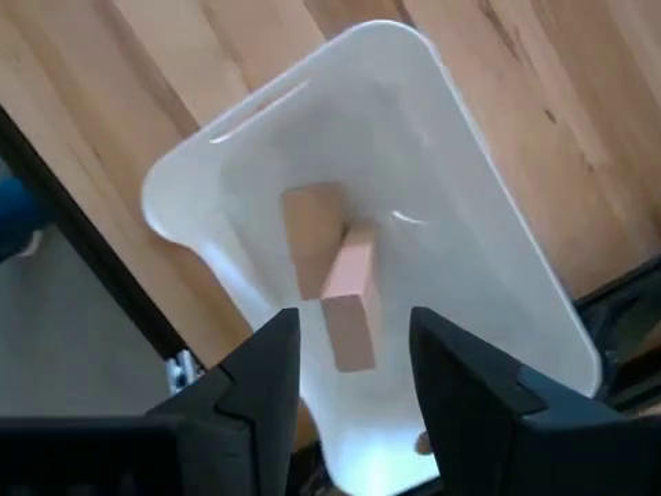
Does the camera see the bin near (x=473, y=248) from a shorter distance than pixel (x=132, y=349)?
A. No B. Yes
B

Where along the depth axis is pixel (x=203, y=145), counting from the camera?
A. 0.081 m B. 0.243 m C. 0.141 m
B

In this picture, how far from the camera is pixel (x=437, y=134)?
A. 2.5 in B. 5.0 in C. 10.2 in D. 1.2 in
C

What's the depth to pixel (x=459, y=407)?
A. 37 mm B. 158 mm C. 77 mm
C

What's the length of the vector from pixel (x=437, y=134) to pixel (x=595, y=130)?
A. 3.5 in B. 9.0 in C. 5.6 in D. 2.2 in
A

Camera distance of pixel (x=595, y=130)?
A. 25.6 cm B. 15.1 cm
A

